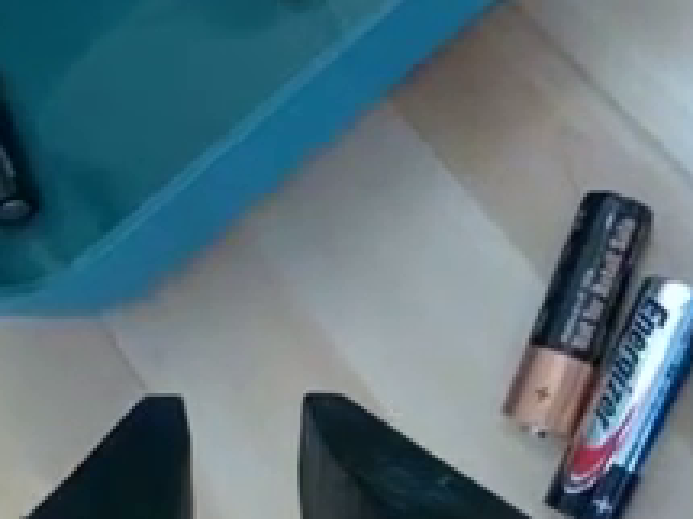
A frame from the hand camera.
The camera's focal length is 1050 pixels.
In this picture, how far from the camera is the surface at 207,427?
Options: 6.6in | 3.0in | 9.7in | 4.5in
9.7in

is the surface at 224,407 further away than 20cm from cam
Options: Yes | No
Yes

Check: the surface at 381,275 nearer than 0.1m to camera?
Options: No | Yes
No

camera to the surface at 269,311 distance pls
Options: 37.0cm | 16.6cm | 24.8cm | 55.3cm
24.8cm

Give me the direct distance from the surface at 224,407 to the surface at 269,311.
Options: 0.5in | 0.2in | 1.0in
1.0in

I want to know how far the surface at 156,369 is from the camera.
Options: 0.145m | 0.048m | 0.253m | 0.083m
0.253m

